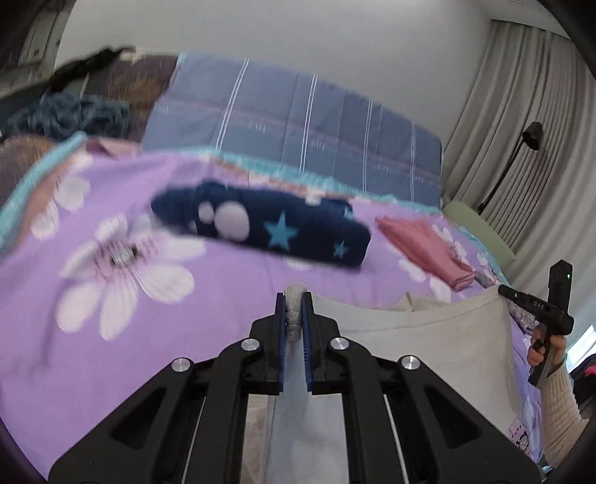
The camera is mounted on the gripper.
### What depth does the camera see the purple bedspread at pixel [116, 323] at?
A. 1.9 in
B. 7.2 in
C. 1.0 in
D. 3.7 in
B

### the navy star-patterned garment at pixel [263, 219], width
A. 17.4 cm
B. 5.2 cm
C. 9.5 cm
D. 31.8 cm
C

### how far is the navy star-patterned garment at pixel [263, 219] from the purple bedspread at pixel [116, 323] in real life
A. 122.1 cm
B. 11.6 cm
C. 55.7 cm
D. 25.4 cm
D

